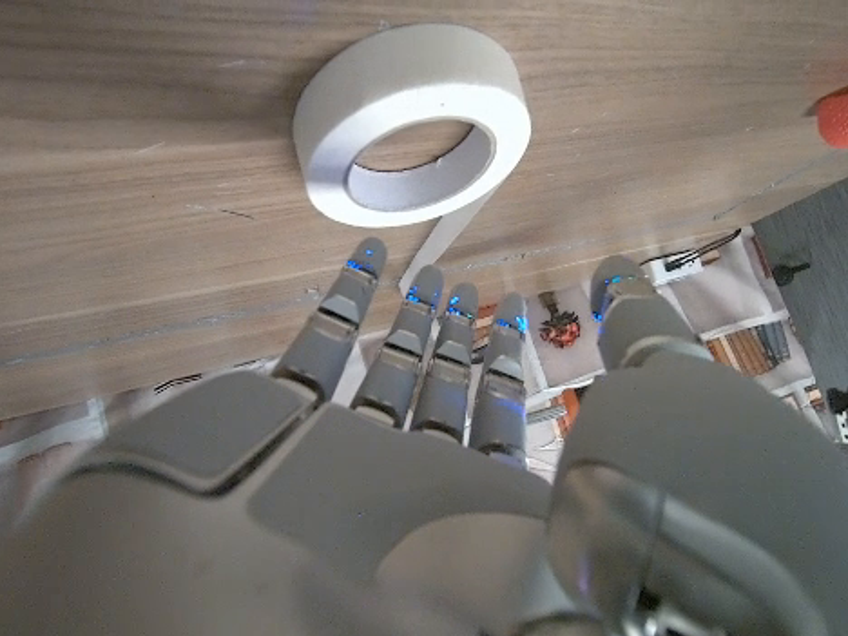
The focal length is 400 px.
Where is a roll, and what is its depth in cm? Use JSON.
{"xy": [414, 118], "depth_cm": 16.6}
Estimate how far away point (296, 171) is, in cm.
21.9
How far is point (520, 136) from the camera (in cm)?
20.5
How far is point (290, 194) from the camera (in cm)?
23.9
